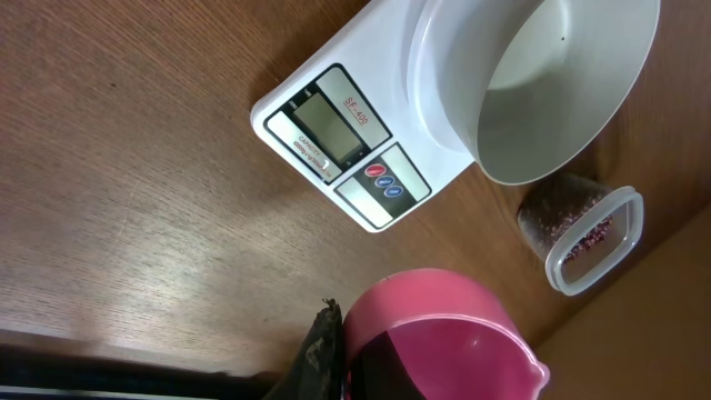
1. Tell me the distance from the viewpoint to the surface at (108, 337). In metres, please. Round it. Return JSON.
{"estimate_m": 0.26}
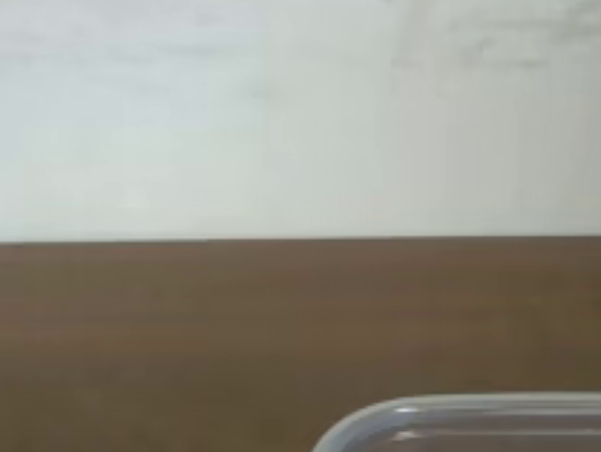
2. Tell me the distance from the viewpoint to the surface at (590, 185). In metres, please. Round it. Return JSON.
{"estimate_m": 0.60}
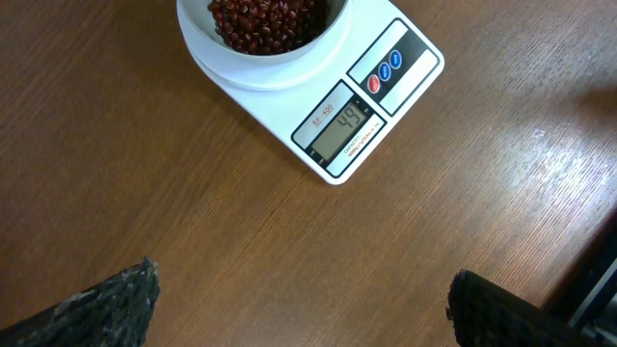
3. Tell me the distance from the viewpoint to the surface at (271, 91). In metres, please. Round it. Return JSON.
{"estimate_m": 0.27}
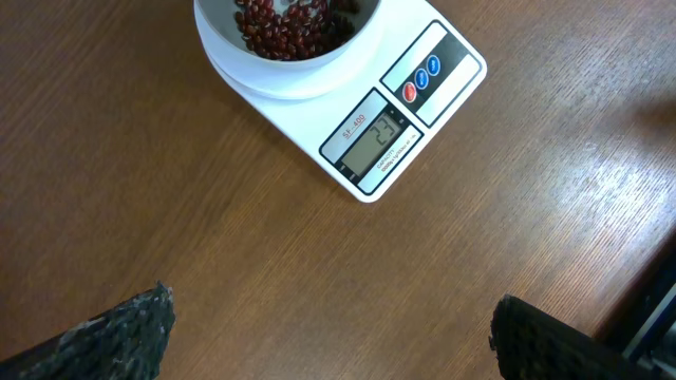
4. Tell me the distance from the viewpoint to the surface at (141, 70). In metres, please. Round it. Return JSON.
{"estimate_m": 0.29}
